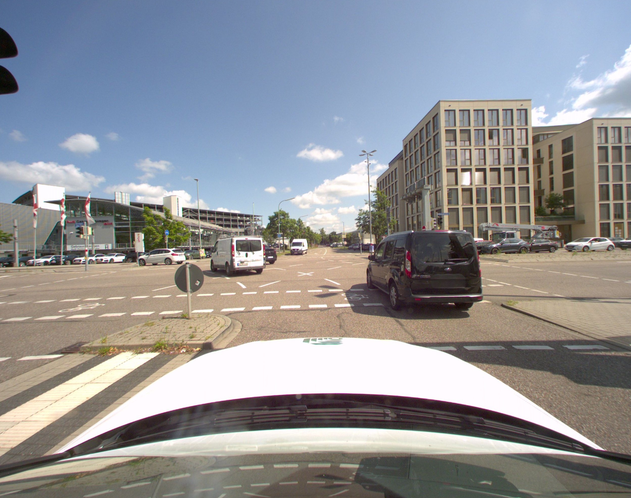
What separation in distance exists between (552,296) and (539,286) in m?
1.40

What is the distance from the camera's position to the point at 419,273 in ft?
15.6

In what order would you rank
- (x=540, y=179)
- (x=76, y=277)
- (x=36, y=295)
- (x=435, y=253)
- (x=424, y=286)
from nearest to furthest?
(x=424, y=286) → (x=435, y=253) → (x=36, y=295) → (x=76, y=277) → (x=540, y=179)

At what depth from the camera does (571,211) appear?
4682cm

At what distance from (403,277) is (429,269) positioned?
522 mm

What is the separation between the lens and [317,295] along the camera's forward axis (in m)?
7.39

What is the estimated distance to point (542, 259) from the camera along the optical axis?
1531 centimetres

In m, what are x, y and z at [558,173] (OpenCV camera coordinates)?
(51.36, -15.81, 50.50)

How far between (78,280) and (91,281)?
0.95 metres

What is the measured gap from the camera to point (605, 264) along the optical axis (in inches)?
499

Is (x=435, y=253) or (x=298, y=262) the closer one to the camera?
(x=435, y=253)

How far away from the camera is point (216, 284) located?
32.7 feet

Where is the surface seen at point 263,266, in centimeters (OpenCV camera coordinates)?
(-266, 89, 1247)

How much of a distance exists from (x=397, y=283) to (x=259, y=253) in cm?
836

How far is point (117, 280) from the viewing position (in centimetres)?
1240

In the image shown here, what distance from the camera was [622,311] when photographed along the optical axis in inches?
194

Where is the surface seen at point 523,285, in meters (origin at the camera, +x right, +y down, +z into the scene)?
(6.89, 1.21, 8.00)

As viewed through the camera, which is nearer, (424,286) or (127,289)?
(424,286)

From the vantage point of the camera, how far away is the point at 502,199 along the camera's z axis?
4344cm

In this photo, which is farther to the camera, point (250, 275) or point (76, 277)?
point (76, 277)

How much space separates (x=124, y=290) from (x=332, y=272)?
8.81 m

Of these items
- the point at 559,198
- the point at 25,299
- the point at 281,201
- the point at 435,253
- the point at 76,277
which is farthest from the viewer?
the point at 559,198

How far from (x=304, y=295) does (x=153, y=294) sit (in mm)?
5145
